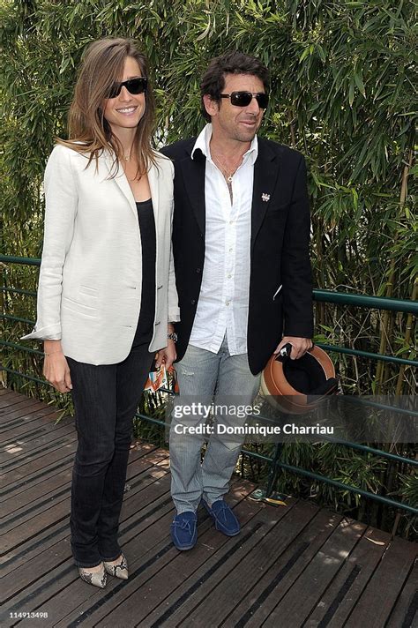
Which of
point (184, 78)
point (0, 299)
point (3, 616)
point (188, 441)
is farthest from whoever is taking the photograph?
point (0, 299)

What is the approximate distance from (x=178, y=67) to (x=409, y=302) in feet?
4.80

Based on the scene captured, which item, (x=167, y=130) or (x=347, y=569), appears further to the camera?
(x=167, y=130)

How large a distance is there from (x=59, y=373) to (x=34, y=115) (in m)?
1.97

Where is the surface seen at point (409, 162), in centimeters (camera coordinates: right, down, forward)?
(77, -58, 223)

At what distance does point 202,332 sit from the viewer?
2.05 m

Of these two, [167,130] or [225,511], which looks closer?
[225,511]

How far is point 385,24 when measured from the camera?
6.55 feet

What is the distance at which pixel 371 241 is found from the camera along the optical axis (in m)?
2.44

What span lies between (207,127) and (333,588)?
5.53ft

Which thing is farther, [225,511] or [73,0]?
[73,0]

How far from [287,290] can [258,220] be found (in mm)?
296

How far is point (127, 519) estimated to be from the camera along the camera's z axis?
243 cm

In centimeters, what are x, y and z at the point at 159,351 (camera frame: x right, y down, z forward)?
(-17, 13, 204)

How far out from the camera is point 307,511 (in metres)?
2.54

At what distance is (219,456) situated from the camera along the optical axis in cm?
231

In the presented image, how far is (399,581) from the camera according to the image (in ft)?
6.94

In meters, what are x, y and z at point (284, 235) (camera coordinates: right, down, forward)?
(0.26, -0.27, 2.03)

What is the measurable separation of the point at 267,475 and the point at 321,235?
128cm

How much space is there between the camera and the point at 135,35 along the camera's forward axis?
9.28ft

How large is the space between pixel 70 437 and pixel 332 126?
2.09 metres

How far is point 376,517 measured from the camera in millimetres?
2834

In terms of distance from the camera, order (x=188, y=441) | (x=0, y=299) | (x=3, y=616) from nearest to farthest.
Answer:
1. (x=3, y=616)
2. (x=188, y=441)
3. (x=0, y=299)
